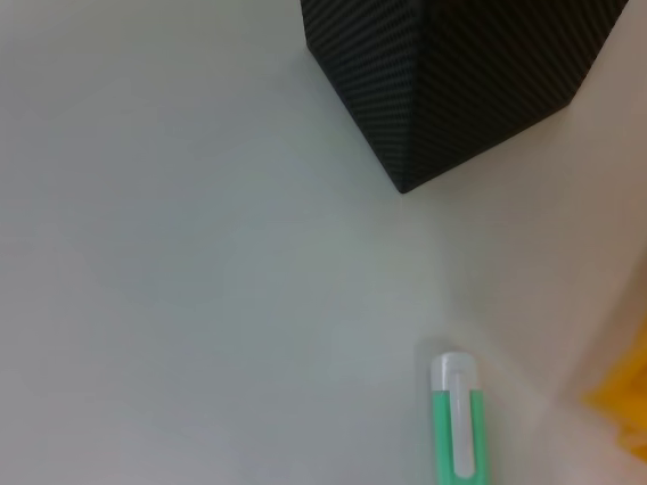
For this image, determine the depth of the pen holder at column 465, row 60. I need it in cm. Roughly is fine. Tell me briefly. 18 centimeters from the camera.
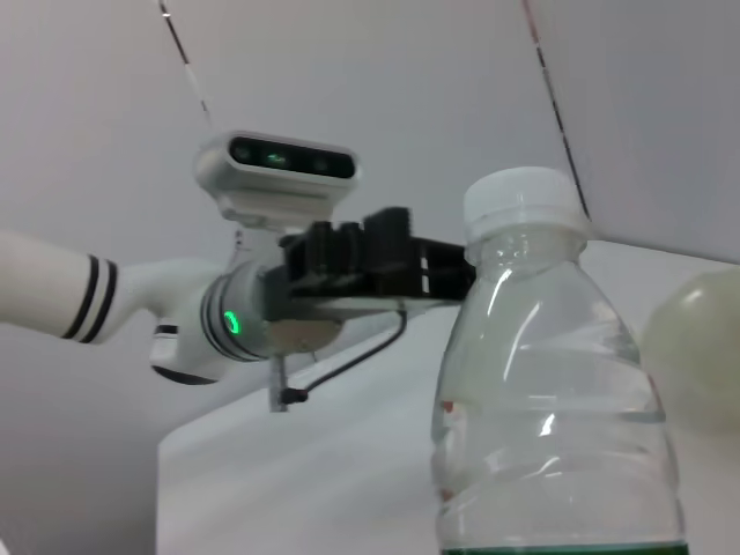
For this image, determine the depth of point column 355, row 465. I need it in cm. Roughly is fine. Tell me briefly. 58 centimeters from the camera.
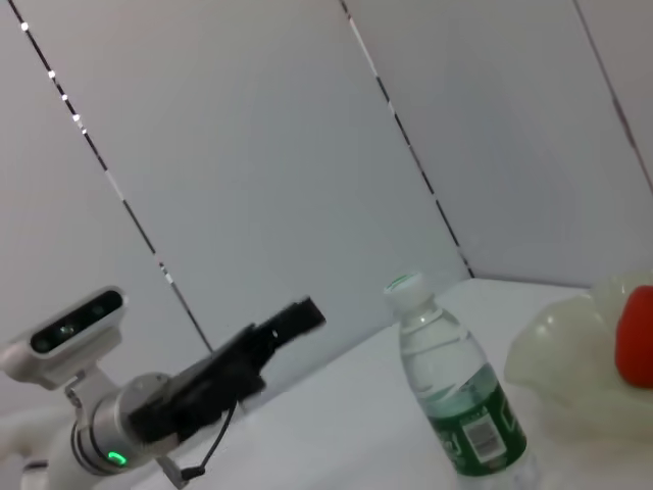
For this image, determine the depth of the plate at column 561, row 368. I need it in cm. Roughly is fine. Tell me briefly. 54 centimeters from the camera.
